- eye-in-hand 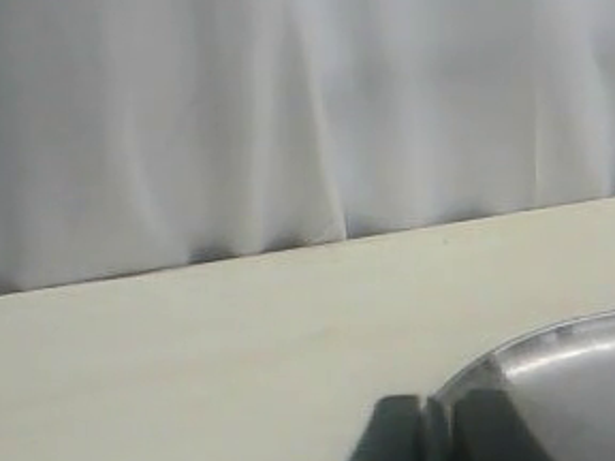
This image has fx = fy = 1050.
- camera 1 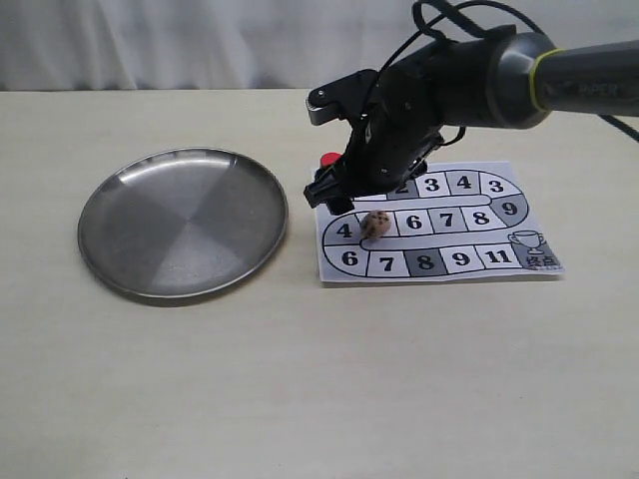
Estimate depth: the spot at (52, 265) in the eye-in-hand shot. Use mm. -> 700 millimeters
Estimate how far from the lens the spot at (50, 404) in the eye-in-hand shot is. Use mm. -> 567 millimeters
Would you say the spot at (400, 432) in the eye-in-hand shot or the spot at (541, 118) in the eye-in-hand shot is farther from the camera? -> the spot at (541, 118) in the eye-in-hand shot
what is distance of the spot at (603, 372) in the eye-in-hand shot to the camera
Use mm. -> 499 millimeters
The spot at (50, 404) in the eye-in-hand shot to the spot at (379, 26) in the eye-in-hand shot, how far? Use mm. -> 290 millimeters
